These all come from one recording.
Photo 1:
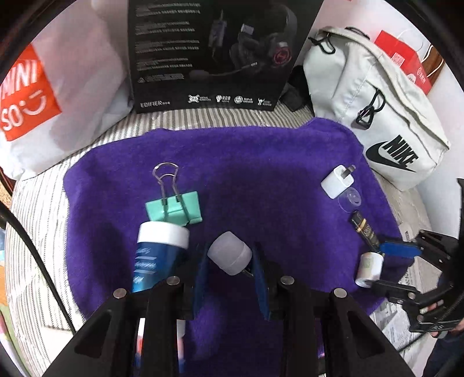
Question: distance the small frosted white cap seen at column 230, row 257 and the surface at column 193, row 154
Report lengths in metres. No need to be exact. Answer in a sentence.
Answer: They're about 0.10 meters apart.

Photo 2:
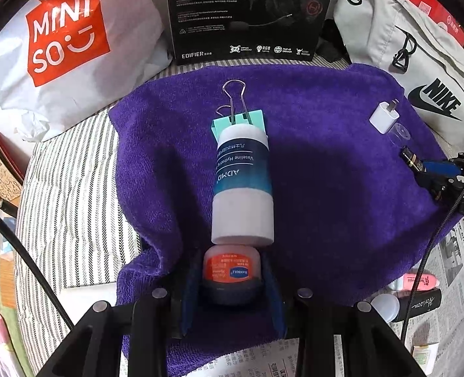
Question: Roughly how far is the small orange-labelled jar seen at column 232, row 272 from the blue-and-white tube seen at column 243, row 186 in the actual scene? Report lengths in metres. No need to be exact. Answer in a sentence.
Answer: That's roughly 0.05 meters.

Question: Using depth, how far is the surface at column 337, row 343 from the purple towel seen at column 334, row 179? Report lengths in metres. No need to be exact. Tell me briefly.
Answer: approx 0.13 meters

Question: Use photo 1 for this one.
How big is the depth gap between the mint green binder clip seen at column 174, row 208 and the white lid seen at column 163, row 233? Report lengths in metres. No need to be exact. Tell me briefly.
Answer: 0.03 meters more distance.

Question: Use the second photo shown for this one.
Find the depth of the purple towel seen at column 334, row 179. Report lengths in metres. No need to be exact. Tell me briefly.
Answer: Close to 0.15 meters.

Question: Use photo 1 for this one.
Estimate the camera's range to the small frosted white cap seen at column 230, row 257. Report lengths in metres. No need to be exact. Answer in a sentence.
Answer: I'd estimate 0.11 meters.

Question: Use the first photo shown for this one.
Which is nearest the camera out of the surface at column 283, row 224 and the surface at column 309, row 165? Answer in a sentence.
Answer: The surface at column 283, row 224 is closer.

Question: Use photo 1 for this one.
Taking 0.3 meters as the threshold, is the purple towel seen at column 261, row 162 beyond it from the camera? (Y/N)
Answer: N

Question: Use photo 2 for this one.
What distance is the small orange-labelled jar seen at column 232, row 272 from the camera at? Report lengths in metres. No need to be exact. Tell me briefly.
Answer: Somewhere near 0.10 meters.

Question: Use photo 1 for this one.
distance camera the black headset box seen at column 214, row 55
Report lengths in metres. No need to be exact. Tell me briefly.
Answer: About 0.15 meters from the camera.

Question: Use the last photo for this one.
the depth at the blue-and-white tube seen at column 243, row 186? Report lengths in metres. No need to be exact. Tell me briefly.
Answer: Estimated at 0.11 meters.

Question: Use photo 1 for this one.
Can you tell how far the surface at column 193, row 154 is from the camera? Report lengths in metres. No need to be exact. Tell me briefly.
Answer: 0.16 meters, roughly.

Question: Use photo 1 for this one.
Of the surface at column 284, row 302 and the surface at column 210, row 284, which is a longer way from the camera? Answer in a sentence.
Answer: I think the surface at column 210, row 284.

